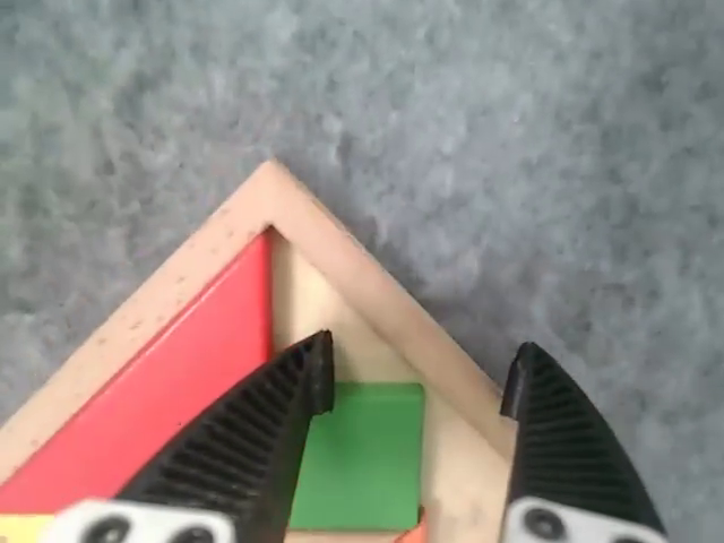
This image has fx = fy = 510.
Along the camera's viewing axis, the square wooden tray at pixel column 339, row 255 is 113 millimeters out.
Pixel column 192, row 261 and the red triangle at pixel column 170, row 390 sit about 30 millimeters from each other.
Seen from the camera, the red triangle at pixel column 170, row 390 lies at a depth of 116 millimeters.
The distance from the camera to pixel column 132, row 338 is 115 millimeters.
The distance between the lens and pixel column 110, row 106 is 111 millimeters.
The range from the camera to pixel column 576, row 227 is 121 millimeters.
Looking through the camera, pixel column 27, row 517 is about 124 millimeters away.
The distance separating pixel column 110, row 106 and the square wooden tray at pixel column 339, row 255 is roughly 59 millimeters.
